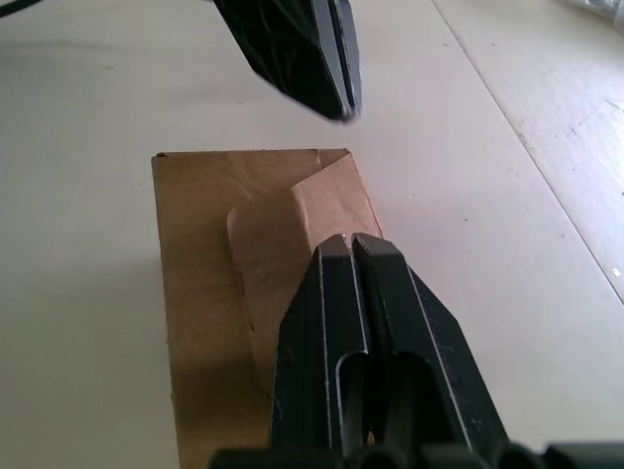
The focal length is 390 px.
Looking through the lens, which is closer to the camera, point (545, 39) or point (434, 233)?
point (434, 233)

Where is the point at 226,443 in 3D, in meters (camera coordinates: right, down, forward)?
(-0.020, 0.048, 0.089)

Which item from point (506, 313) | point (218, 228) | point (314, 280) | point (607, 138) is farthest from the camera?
point (607, 138)

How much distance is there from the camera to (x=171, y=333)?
0.098 m

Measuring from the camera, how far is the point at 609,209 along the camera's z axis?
0.815 feet

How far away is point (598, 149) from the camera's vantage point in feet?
0.912

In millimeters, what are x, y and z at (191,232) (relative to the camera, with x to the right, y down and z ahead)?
(-34, -1, 110)

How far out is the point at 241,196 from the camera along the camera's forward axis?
11.7 cm

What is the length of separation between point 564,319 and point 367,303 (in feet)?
0.576

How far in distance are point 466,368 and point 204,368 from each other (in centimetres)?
6.2

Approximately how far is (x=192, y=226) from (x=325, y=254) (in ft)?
0.137

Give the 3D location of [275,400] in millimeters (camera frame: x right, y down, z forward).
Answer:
(-5, 25, 58)

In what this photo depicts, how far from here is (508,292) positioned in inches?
7.87

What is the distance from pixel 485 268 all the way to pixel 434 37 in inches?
7.96

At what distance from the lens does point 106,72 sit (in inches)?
8.39

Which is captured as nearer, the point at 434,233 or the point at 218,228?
the point at 218,228

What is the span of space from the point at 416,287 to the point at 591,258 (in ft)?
0.681

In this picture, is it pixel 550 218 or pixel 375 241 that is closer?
pixel 375 241

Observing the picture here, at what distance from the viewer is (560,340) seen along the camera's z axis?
0.191m

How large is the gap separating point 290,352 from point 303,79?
0.250 ft

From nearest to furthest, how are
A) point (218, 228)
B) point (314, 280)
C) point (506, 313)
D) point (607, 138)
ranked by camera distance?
point (314, 280) → point (218, 228) → point (506, 313) → point (607, 138)

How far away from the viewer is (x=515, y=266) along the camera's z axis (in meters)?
0.210

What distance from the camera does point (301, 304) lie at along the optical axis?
0.072 metres
